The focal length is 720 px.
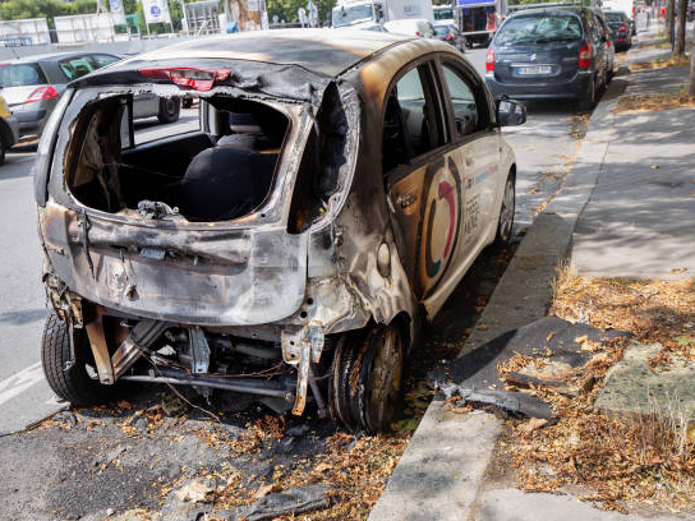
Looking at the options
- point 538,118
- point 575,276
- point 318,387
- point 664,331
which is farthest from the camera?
point 538,118

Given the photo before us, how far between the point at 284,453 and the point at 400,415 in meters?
0.66

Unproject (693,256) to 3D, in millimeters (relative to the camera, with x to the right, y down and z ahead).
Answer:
(2572, -33, 5360)

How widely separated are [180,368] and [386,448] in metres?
1.11

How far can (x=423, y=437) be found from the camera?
10.9 ft

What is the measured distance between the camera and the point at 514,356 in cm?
391

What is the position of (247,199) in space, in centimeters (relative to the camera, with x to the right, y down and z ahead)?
(-51, -31, 365)

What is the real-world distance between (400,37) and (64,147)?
2063 millimetres

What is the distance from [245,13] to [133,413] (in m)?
25.1

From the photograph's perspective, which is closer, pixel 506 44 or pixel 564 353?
pixel 564 353

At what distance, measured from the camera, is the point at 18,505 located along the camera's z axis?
3264 mm

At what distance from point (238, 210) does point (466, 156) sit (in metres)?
1.75

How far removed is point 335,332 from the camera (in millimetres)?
3141

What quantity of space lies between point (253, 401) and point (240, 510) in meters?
0.97

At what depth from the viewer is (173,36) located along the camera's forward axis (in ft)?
160

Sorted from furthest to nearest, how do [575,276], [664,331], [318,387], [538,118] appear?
[538,118] → [575,276] → [664,331] → [318,387]

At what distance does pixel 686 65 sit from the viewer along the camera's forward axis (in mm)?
18393

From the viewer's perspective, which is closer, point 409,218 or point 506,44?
point 409,218

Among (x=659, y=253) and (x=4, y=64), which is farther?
(x=4, y=64)

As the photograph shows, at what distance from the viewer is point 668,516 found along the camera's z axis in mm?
2611

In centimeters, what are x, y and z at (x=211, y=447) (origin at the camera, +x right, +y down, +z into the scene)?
(-68, 93, 361)

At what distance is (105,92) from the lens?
3.52 metres

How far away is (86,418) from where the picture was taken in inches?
156
